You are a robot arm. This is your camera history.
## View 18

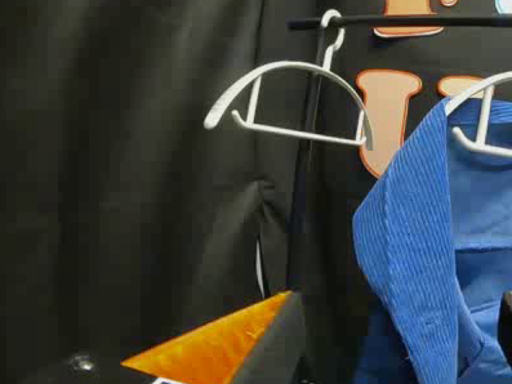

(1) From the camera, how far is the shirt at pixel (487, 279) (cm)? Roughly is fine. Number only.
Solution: 35
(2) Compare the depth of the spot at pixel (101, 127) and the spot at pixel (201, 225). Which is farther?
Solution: spot at pixel (201, 225)
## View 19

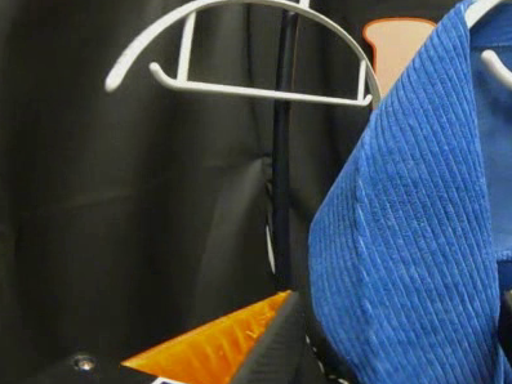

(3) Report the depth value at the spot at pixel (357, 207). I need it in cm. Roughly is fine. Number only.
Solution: 14
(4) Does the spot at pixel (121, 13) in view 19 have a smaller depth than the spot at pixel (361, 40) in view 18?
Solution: yes
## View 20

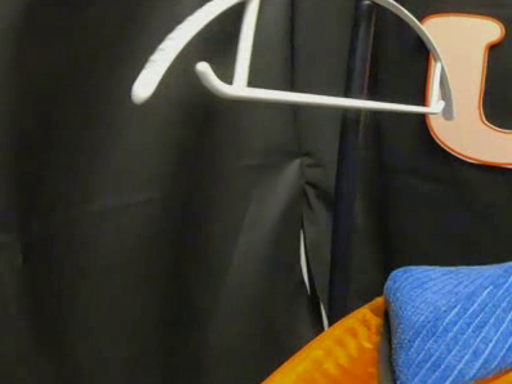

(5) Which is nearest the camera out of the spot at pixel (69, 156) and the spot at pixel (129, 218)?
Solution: spot at pixel (69, 156)
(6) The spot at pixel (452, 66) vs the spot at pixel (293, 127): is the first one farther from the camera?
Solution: no
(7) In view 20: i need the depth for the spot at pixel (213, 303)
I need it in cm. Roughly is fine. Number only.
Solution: 70
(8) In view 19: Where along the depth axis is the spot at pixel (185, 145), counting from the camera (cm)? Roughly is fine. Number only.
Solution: 74
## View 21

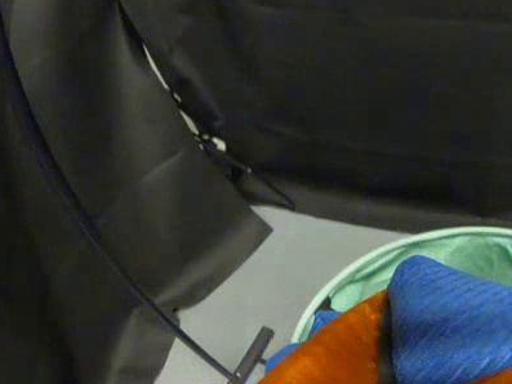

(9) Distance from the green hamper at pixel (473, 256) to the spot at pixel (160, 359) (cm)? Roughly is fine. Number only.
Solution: 65
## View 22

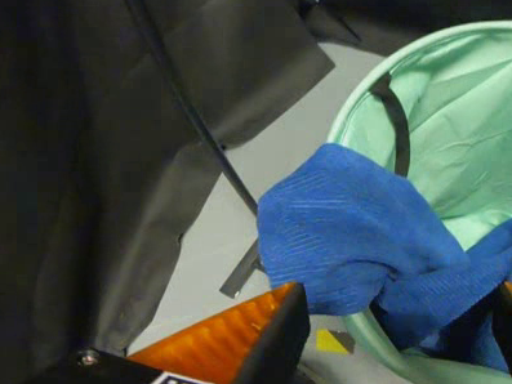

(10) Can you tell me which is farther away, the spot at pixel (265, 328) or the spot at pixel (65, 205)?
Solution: spot at pixel (65, 205)
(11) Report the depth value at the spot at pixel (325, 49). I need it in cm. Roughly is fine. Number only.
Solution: 86
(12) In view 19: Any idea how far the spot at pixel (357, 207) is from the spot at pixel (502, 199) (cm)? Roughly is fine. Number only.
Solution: 10
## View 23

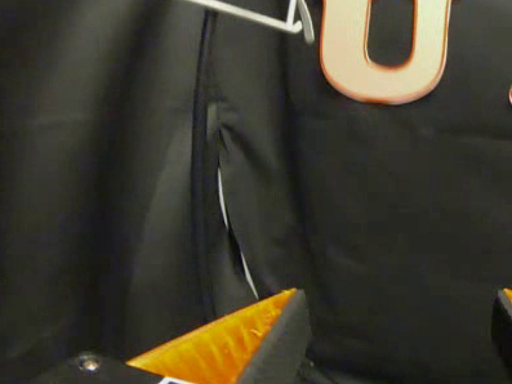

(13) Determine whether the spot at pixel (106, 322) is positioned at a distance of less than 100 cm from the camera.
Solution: yes
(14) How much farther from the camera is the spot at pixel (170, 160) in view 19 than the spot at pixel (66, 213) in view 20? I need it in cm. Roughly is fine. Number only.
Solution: 26
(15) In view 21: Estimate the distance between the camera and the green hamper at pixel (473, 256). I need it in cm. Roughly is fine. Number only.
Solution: 41
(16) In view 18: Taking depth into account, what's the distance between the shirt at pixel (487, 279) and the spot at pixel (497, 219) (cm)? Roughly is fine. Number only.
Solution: 8
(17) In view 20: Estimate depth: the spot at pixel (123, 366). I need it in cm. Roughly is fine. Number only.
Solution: 53
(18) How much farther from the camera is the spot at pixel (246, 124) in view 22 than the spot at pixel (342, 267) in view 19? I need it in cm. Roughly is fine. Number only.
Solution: 68
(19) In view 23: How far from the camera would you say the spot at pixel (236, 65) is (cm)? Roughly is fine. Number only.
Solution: 90
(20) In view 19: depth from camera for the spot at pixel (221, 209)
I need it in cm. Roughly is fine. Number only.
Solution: 84
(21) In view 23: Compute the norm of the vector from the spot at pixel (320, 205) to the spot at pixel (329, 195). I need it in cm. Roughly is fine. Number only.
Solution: 4
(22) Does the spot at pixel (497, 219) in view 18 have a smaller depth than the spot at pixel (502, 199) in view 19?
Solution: no
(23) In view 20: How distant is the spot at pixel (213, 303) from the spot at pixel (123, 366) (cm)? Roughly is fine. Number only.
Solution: 22
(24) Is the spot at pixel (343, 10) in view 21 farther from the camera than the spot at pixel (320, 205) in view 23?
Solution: no
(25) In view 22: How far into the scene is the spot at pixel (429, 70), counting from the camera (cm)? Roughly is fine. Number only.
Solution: 30
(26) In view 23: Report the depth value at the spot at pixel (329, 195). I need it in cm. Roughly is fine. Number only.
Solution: 90
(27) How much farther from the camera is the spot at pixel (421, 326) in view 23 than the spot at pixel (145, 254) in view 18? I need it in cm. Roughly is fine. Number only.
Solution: 15
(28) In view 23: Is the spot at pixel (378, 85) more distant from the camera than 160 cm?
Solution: no
